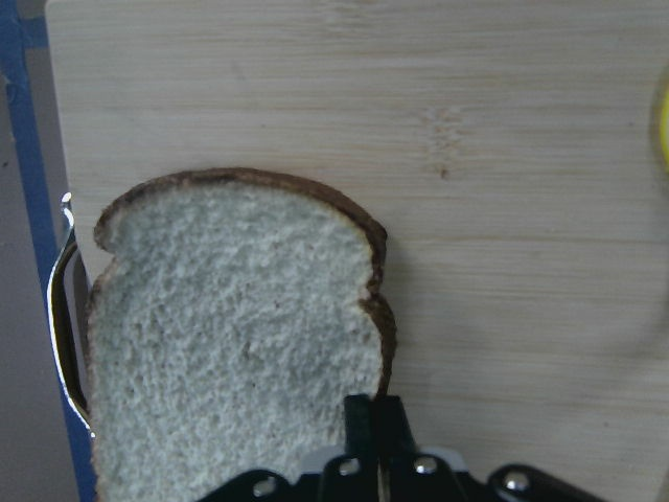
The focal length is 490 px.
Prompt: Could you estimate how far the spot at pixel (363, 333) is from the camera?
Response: 143 mm

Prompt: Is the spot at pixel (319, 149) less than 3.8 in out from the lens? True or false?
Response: False

